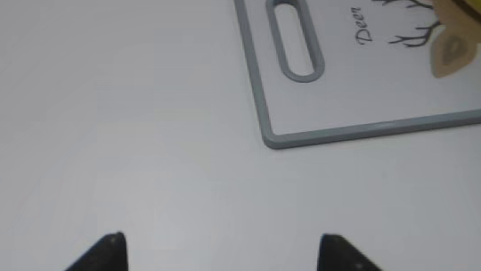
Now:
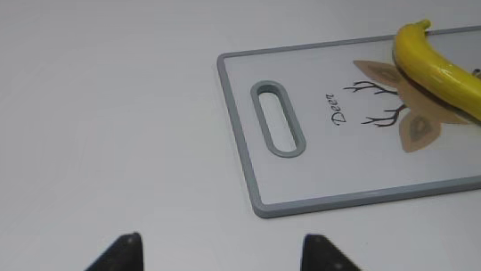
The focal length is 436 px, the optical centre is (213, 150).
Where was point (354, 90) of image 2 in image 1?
[384, 3]
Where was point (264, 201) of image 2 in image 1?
[275, 132]
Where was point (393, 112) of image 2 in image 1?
[425, 30]
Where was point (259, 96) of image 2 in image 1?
[275, 8]
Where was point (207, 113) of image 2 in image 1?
[216, 28]
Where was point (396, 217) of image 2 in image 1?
[417, 151]
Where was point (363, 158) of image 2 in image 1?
[388, 84]
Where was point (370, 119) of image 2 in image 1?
[398, 38]
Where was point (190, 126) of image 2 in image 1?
[197, 43]
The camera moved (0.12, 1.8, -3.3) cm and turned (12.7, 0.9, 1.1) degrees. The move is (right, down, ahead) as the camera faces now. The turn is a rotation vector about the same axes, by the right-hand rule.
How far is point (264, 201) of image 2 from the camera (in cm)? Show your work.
Match in image 1: (275, 132)
Lens distortion: small
With the camera's turn undone = (275, 132) rotated by (-12.7, -0.9, -1.1) degrees = (269, 228)
Disparity in y = 228 − 201 = 27 px
Pixels from centre = 228 − 150 = 78 px
Depth = (focal length × move down − pixels from centre × move ahead) / disparity = (436 × 1.8 − 78 × (-3.3)) / 27 = (784.8 − (-257.4)) / 27 = 1042.2 / 27 = 38.6 cm
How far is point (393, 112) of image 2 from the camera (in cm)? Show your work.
Match in image 1: (425, 30)
Lens distortion: small
With the camera's turn undone = (425, 30) rotated by (-12.7, -0.9, -1.1) degrees = (408, 126)
Disparity in x = 408 − 393 = 15 px
Pixels from centre = 408 − 213 = 195 px
Depth = (focal length × move right − pixels from centre × move ahead) / disparity = (436 × 0.12 − 195 × (-3.3)) / 15 = (52.32 − (-643.5)) / 15 = 695.82 / 15 = 46.4 cm
